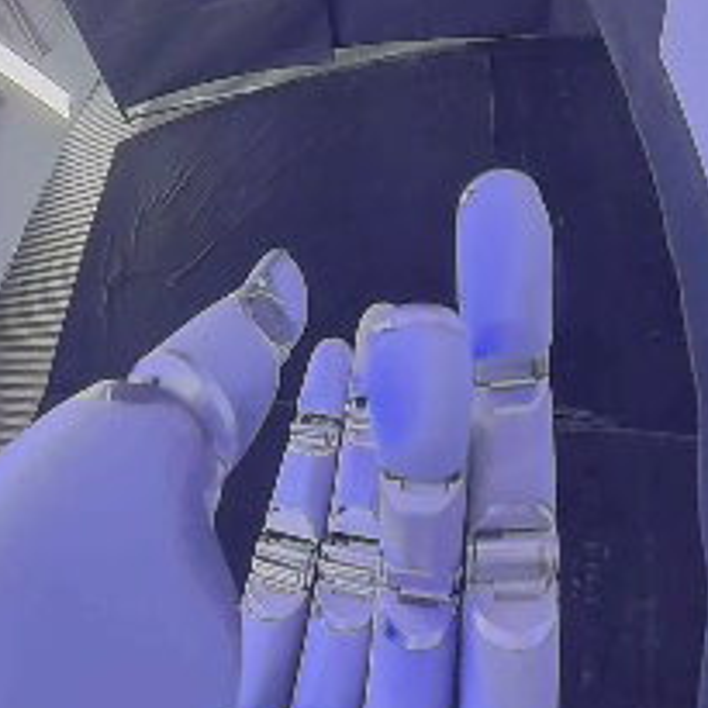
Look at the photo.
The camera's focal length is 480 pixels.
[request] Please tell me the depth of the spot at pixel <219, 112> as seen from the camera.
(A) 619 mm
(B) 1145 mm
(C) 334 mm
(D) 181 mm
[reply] (B)
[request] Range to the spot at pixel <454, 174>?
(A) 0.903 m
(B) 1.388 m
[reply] (A)
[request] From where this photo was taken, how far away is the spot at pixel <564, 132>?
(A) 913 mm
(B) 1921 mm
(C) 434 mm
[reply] (A)
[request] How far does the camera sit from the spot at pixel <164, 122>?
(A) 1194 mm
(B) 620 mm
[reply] (A)
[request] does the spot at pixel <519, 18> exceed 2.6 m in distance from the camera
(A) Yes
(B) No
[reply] (B)
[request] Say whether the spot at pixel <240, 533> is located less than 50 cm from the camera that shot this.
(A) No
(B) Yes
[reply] (A)
